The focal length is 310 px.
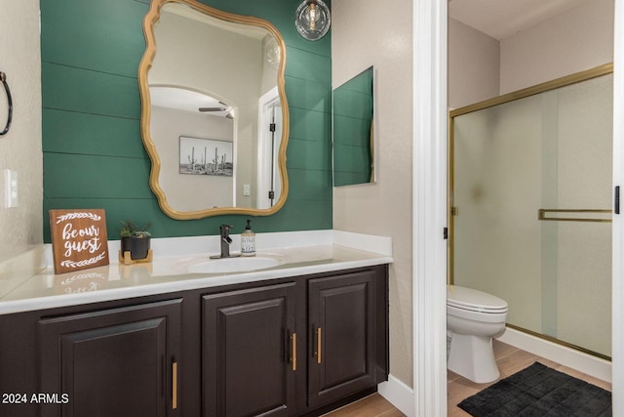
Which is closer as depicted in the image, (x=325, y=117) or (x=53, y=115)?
(x=53, y=115)

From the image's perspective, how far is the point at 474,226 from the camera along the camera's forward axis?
8.80 feet

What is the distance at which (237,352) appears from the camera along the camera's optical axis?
124cm

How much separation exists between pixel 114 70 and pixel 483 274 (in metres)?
2.95

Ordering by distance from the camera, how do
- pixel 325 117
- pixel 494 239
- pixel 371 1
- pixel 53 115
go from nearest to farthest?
1. pixel 53 115
2. pixel 371 1
3. pixel 325 117
4. pixel 494 239

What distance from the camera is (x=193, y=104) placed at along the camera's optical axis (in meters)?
1.68

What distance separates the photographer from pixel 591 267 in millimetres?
1998

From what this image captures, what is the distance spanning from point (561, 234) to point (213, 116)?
96.9 inches

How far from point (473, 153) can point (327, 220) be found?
1.54 meters

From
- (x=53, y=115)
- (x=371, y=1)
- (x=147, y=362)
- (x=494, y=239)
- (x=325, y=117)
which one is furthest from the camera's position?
(x=494, y=239)

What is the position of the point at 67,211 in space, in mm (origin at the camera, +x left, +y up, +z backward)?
(1021, -12, -1283)

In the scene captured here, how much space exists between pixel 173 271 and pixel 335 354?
2.78ft

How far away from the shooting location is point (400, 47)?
5.16ft

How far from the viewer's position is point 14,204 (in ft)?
3.52

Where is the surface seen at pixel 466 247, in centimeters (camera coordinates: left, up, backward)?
(-137, -35, -272)

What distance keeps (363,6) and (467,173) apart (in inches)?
65.4

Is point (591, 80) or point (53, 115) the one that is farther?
point (591, 80)

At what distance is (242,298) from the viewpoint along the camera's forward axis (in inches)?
48.9

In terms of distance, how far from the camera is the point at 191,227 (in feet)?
5.57

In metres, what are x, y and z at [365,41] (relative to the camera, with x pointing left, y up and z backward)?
(-0.31, 0.98, -1.81)

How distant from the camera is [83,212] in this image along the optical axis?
133cm

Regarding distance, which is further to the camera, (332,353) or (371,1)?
(371,1)

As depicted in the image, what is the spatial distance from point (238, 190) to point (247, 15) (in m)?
1.06
